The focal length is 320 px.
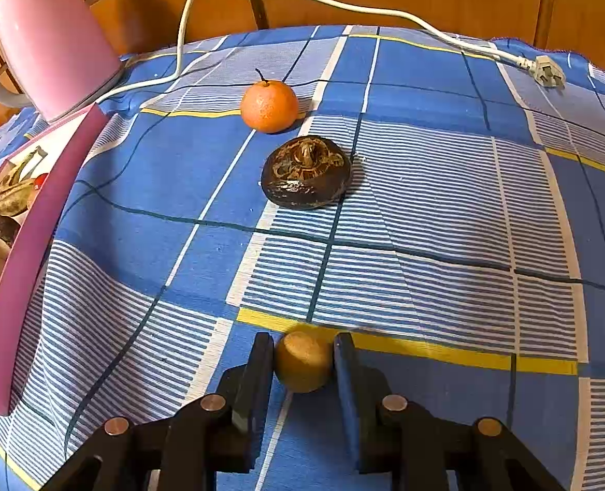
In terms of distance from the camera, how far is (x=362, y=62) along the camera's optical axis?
25.4 centimetres

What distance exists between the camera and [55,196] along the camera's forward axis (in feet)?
0.631

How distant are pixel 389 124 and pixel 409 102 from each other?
0.114 feet

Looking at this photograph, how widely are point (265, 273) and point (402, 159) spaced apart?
10.7cm

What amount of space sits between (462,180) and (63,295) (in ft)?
0.749

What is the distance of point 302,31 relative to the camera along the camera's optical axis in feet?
1.052

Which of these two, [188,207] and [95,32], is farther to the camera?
[95,32]

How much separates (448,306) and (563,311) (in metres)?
0.063

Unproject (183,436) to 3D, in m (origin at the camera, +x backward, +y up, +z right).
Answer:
(-0.061, -0.044, -0.028)

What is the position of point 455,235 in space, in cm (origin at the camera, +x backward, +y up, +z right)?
(-14.7, 0.6, 7.6)

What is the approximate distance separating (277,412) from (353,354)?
0.131ft

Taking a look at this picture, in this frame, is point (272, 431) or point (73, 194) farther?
point (73, 194)

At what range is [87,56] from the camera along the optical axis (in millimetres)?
289

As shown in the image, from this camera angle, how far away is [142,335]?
0.137m

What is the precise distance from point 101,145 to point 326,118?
0.623 feet

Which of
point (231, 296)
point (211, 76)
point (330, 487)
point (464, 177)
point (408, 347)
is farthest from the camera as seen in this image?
point (211, 76)

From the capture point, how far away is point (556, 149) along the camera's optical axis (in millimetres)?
169

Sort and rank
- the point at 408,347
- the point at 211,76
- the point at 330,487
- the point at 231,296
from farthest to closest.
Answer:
the point at 211,76
the point at 231,296
the point at 408,347
the point at 330,487

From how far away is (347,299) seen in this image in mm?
137

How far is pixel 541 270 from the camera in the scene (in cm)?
12.7

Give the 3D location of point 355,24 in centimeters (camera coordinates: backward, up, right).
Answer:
(-33.4, 28.6, 6.8)

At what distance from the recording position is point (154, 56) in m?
0.366

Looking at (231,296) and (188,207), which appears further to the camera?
(188,207)
